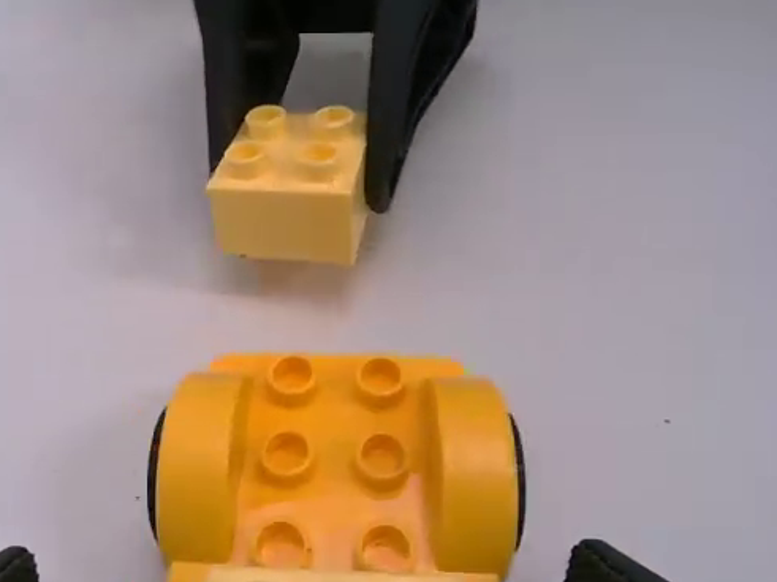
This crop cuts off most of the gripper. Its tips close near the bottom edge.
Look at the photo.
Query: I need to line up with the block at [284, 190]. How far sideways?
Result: 0.4cm left
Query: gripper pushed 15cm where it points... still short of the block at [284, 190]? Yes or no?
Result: no
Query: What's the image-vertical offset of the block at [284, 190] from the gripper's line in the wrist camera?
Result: 4.6cm up
